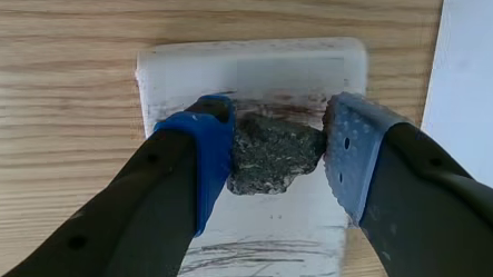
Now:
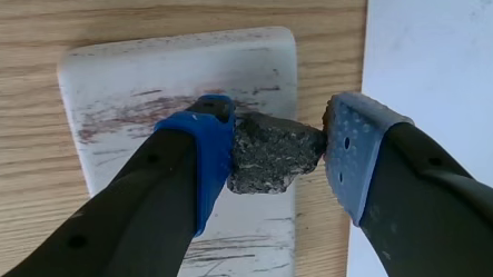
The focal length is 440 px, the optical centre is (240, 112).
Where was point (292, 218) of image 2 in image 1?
[344, 227]
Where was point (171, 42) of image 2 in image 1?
[247, 47]
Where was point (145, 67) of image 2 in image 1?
[221, 69]
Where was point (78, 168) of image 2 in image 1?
hidden
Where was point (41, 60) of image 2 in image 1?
[120, 55]
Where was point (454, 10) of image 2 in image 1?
out of view
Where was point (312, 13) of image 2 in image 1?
[383, 27]
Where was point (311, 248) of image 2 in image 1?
[356, 259]
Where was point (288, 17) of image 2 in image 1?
[360, 28]
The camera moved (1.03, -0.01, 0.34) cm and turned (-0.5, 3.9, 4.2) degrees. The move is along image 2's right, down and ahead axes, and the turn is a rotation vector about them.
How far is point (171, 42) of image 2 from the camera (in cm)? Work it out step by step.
Match in image 1: (247, 47)
Lens distortion: small
Corrected for the turn = (247, 47) rotated by (0.5, -3.9, -4.2) degrees = (212, 44)
Disparity in x = 212 - 171 = 41 px
Pixels from centre = 212 - 240 = -28 px
Depth = (focal length · move right - pixels from centre · move ahead) / disparity = (440 · 1.03 - (-28) · 0.34) / 41 = (453.2 - (-9.52)) / 41 = 462.72 / 41 = 11.3 cm
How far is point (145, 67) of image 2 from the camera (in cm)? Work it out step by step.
Match in image 1: (221, 69)
Lens distortion: small
Corrected for the turn = (221, 69) rotated by (0.5, -3.9, -4.2) degrees = (188, 67)
Disparity in x = 188 - 145 = 43 px
Pixels from centre = 188 - 240 = -52 px
Depth = (focal length · move right - pixels from centre · move ahead) / disparity = (440 · 1.03 - (-52) · 0.34) / 43 = (453.2 - (-17.68)) / 43 = 470.88 / 43 = 11.0 cm
